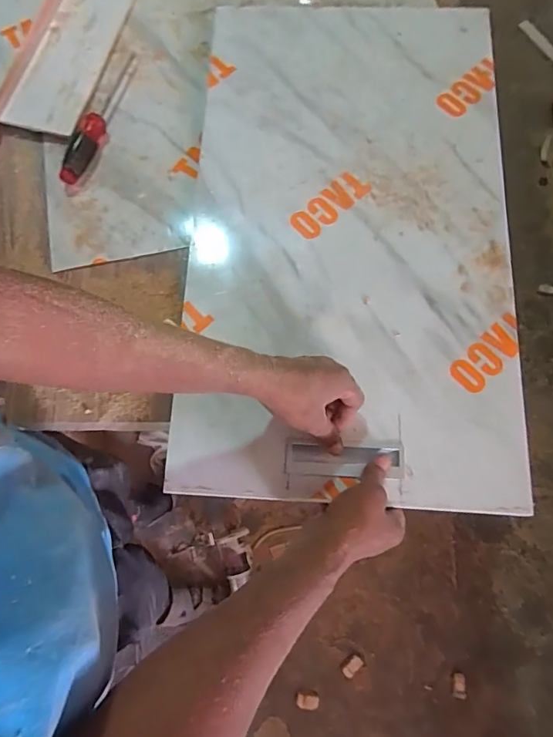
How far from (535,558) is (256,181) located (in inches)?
50.69

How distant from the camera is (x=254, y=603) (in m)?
0.358

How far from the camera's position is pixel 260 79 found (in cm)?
66.9

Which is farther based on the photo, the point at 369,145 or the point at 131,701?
the point at 369,145

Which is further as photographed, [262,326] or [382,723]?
[382,723]

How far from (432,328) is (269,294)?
0.657 feet

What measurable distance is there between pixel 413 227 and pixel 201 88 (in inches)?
14.62

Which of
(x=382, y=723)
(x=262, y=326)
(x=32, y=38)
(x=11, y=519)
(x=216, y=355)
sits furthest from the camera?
(x=382, y=723)

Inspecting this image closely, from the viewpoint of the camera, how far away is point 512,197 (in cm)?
176.8

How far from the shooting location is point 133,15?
2.411 ft

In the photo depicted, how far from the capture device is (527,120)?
1885 millimetres

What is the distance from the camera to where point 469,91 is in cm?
67.0

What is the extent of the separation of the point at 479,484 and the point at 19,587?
0.442 metres

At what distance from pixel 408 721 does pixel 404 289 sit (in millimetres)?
1205

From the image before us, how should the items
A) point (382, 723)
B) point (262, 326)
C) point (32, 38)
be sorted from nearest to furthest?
point (262, 326), point (32, 38), point (382, 723)

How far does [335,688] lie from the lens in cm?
118.2

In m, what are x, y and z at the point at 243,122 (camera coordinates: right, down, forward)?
(-0.048, -0.346, 0.657)

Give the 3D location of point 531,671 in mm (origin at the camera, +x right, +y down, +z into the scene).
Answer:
(705, 841, 1280)

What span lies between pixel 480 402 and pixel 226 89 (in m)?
0.551

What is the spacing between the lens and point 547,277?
5.320 ft

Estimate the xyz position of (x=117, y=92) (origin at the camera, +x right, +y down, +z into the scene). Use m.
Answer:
(-0.238, -0.411, 0.689)

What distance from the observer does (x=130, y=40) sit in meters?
0.721

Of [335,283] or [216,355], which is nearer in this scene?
[216,355]
